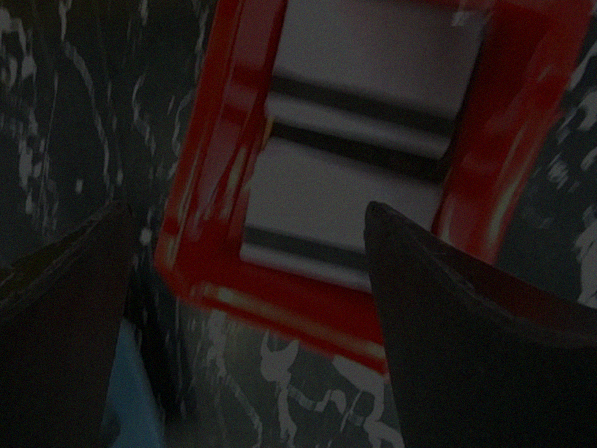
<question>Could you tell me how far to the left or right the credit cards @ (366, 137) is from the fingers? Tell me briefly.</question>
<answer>Should be 2.1 inches right.</answer>
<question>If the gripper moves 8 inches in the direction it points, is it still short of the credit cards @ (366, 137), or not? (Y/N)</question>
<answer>N</answer>
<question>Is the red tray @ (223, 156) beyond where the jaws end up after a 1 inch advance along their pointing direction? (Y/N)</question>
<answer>Y</answer>
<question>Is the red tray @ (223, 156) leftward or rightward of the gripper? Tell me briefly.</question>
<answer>Left!</answer>
